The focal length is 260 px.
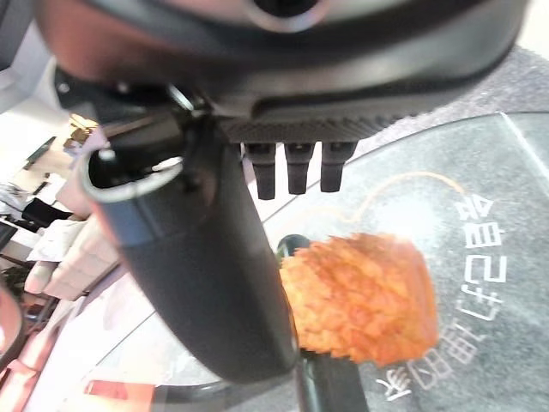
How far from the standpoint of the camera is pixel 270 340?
66 mm

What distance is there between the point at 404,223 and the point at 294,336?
156 mm

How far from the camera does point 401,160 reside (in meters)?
0.24

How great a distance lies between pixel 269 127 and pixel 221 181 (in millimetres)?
22

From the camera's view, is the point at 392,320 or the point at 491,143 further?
the point at 491,143

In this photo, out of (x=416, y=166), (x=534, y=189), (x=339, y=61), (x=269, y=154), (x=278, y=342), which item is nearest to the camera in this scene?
(x=339, y=61)

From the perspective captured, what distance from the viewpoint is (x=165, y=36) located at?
40 mm

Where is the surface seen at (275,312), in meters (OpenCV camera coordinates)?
(0.001, 0.024, 0.066)

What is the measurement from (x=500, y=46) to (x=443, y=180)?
0.589 feet

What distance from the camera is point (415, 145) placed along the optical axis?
23.6 cm

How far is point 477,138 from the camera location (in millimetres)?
195

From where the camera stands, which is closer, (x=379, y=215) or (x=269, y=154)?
(x=269, y=154)

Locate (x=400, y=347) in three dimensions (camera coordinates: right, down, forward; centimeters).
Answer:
(6.4, 6.6, 13.0)

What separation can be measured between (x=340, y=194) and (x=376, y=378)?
0.17m

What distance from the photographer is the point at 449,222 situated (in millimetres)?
178

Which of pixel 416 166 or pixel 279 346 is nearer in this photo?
pixel 279 346

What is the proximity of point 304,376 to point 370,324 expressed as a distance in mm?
99

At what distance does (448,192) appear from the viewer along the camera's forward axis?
190 mm

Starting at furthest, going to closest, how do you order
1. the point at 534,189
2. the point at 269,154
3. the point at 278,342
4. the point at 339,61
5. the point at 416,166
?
1. the point at 416,166
2. the point at 534,189
3. the point at 269,154
4. the point at 278,342
5. the point at 339,61

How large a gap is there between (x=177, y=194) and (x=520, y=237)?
187 millimetres

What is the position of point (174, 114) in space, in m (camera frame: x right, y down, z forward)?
(-0.018, -0.019, 0.049)

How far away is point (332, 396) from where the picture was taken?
0.18 metres

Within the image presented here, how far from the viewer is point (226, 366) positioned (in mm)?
63
